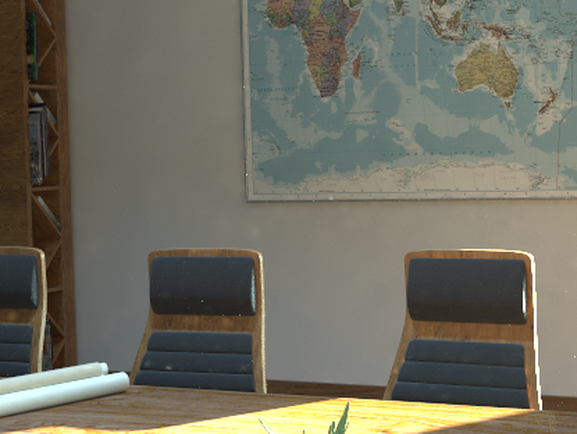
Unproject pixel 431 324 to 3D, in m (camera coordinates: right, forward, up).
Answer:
(0.42, 3.61, -0.32)

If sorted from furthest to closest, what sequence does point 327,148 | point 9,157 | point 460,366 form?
point 9,157 → point 327,148 → point 460,366

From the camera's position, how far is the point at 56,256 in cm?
769

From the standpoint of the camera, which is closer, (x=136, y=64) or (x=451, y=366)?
(x=451, y=366)

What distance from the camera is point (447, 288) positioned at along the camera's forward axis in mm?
3555

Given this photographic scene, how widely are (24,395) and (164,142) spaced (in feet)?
14.5

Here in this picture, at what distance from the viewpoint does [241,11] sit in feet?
23.3

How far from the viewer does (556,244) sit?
637 centimetres

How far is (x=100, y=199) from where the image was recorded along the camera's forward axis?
768 centimetres

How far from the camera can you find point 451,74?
655 cm

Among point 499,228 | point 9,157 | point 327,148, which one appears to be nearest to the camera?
point 499,228

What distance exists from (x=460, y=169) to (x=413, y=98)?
0.47 meters

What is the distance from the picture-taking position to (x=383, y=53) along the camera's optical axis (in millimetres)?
6725

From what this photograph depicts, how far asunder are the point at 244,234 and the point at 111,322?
3.58 feet

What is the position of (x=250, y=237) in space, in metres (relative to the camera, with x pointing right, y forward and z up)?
(-0.22, 7.20, -0.11)

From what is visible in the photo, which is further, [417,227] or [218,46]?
[218,46]

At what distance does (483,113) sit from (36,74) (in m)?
2.67

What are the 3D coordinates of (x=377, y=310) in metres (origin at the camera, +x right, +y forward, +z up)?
(0.50, 6.86, -0.52)

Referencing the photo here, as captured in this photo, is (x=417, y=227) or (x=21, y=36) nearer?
(x=417, y=227)

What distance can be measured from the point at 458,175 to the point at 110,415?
3832 millimetres

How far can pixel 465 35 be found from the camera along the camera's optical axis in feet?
21.3

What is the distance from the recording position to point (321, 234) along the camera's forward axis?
6.99 m

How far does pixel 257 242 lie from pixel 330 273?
49 cm
